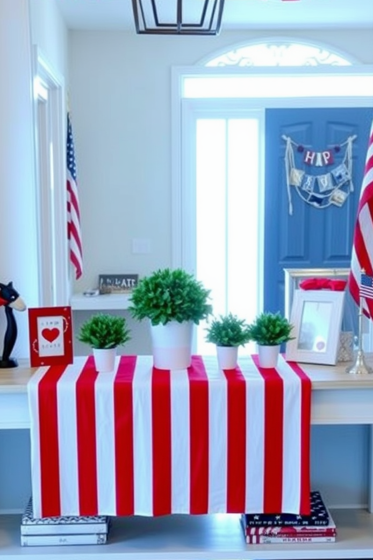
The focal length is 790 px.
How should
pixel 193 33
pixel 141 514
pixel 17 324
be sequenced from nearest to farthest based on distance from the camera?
1. pixel 193 33
2. pixel 141 514
3. pixel 17 324

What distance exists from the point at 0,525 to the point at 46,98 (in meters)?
1.73

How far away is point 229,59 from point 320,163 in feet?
1.97

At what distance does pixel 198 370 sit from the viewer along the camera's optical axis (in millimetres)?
2763

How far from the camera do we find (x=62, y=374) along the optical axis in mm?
2747

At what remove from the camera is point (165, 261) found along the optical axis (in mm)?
3546

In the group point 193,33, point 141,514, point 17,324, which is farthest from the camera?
point 17,324

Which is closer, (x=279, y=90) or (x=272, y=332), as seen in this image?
(x=272, y=332)

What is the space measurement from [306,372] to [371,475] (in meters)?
0.69

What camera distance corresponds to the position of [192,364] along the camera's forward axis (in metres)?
2.85

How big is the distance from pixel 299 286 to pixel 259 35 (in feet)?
3.65

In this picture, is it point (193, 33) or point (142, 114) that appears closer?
point (193, 33)

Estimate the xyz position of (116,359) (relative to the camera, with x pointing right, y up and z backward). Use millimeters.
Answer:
(-264, -298, -2955)

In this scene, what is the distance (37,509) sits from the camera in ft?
8.58

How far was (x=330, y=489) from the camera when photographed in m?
3.22

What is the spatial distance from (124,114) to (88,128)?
0.57 ft

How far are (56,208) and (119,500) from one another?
130cm

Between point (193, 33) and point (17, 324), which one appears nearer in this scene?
point (193, 33)

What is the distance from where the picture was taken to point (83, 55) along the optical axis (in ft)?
11.4

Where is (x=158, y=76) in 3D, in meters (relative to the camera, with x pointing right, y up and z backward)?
(-0.12, 0.89, -3.52)

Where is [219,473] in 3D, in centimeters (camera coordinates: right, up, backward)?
(11, -66, -264)

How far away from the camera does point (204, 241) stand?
356 cm

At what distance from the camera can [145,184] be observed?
357 centimetres
